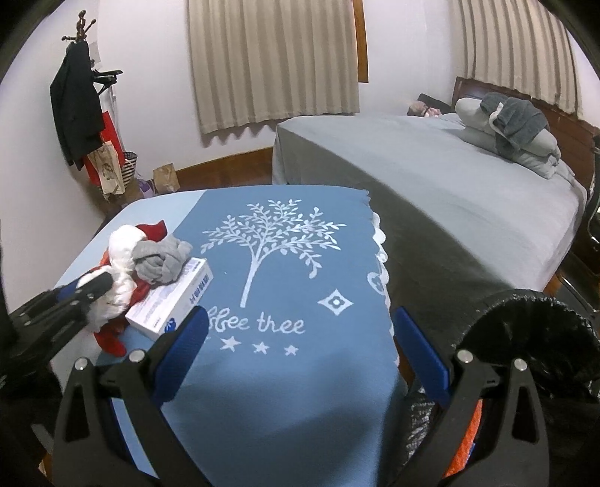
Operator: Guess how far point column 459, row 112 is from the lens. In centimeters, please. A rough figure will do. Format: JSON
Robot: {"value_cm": 107}
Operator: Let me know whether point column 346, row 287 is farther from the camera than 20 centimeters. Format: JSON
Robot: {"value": true}
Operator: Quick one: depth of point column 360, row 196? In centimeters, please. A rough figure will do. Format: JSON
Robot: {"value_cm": 40}
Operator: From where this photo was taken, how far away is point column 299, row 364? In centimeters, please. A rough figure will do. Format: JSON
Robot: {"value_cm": 18}
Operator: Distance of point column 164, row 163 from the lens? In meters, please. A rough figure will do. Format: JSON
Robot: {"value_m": 1.78}
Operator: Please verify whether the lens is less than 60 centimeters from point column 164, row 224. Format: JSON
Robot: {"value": true}
